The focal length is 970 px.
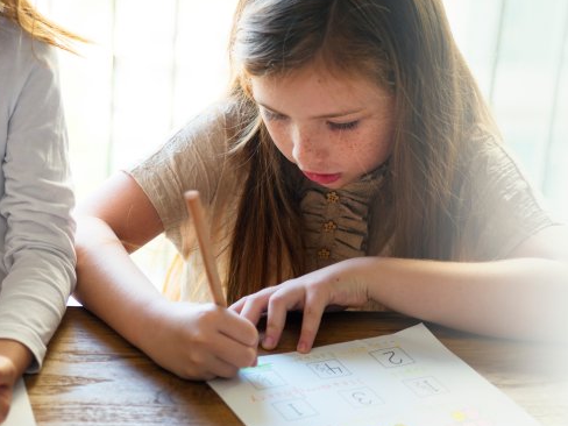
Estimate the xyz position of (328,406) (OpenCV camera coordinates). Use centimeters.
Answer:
(4, 16, 79)

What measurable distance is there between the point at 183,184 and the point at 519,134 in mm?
1011

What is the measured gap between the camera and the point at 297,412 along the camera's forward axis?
2.56 ft

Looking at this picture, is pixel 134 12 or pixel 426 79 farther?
pixel 134 12

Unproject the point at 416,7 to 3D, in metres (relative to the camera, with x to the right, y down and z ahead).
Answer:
(0.14, -0.22, 1.03)

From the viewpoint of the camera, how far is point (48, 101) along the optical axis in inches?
36.6

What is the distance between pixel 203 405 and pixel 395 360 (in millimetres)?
202

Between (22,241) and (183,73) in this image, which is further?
(183,73)

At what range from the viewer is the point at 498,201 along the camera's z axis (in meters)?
1.11

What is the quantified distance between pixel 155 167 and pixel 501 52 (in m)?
0.97

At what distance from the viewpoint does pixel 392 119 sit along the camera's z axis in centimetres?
105

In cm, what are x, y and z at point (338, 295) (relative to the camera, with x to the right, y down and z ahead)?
(5, 8, 96)

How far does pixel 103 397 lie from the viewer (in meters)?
0.78

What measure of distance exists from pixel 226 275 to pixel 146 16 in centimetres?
67

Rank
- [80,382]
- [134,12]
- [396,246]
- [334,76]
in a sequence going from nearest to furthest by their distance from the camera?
[80,382] → [334,76] → [396,246] → [134,12]

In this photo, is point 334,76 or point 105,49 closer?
point 334,76

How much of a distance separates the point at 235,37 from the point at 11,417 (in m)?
0.51

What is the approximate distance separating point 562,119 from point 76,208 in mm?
1181

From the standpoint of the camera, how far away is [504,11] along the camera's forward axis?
1850 mm

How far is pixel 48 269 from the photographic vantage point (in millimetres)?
898

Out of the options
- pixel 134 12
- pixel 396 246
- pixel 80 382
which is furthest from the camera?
pixel 134 12

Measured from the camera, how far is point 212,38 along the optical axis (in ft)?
5.69

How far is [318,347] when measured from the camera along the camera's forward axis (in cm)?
91
